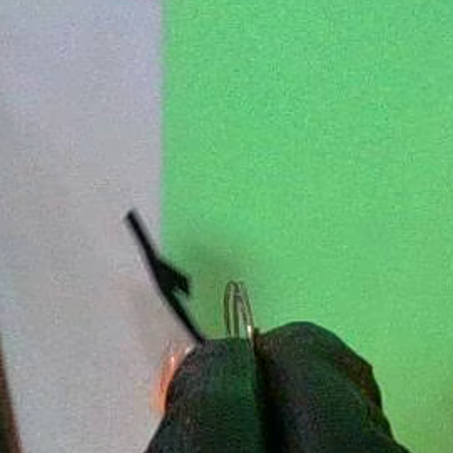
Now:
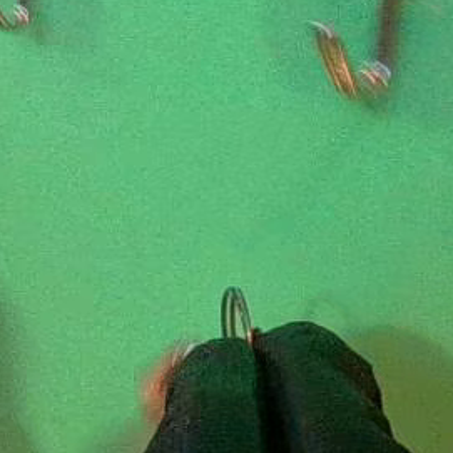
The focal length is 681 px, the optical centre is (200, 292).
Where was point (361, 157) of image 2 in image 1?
out of view
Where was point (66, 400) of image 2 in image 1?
[289, 135]
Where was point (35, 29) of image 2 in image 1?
out of view
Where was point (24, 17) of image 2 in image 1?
out of view
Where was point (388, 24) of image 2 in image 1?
out of view
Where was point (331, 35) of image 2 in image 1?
out of view
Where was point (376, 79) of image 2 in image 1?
out of view
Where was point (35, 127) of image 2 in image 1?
out of view
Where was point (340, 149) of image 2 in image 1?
out of view
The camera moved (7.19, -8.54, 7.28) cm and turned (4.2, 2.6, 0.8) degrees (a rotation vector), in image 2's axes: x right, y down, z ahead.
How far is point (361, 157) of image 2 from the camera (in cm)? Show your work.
Match in image 1: out of view, so can't triangulate
Depth by eye ~ 11.6 cm
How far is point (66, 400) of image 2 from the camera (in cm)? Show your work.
Match in image 1: (289, 135)
Lens distortion: small
Without the rotation = (289, 135) rotated by (-4.2, -2.6, -0.8) degrees = (255, 186)
Shift in y = 186 - 400 = -214 px
Pixels from centre = 186 - 292 = -106 px
Depth = (focal length * move down - pixels from centre * move ahead) / shift = (681 * (-8.54) - (-106) * 7.28) / (-214) = (-5815.74 - (-771.68)) / (-214) = -5044.06 / (-214) = 23.6 cm
